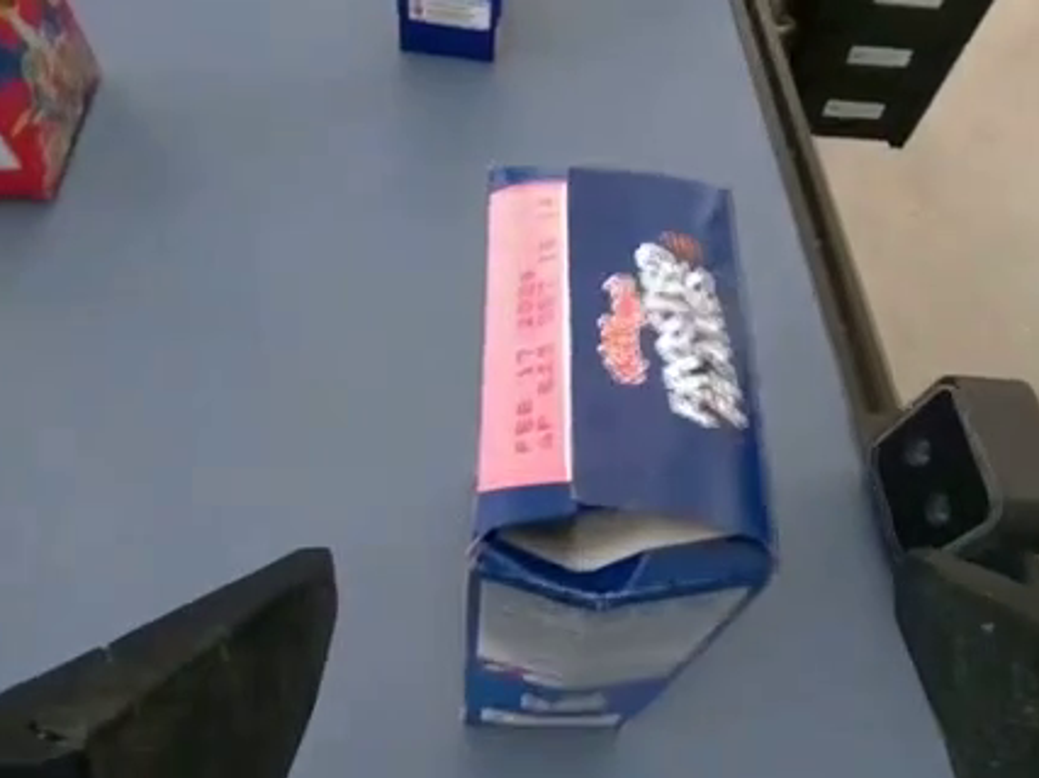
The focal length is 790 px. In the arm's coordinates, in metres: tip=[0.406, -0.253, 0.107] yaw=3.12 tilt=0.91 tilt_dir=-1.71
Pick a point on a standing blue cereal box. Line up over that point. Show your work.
Standing blue cereal box: pixel (614, 426)
Where the gripper would land: (621, 582)
Error right in the picture ≈ -0.003 m
Error up in the picture ≈ 0.015 m
Picture right, in the arm's axes = (cos(yaw), sin(yaw)) = (cos(3.12), sin(3.12)) = (-1.000, 0.022)
Picture up, in the arm's axes = (-sin(yaw), cos(yaw)) = (-0.022, -1.000)
Move = error right × picture right + error up × picture up = -0.003 × (-1.000, 0.022) + 0.015 × (-0.022, -1.000) = (0.003, -0.015) m
New position = tip + move = (0.406, -0.253) + (0.003, -0.015) = (0.409, -0.268) m
Length of the move = √(0.003² + (-0.015)²) = 0.015 m
Lined up already (within 0.02 m)? 0.015 < 0.02, so yes
